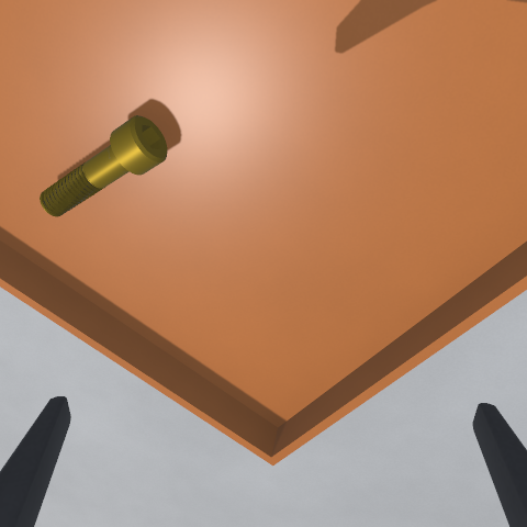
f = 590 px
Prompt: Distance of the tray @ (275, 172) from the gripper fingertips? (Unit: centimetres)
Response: 9.8

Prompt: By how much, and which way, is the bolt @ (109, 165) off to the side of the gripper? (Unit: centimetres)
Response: 4.8 to the left

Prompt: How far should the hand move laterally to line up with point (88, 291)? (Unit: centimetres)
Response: 6.8 to the left

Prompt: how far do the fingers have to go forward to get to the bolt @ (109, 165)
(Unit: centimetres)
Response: 9.5

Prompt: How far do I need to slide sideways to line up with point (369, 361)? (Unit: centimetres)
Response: 3.7 to the right

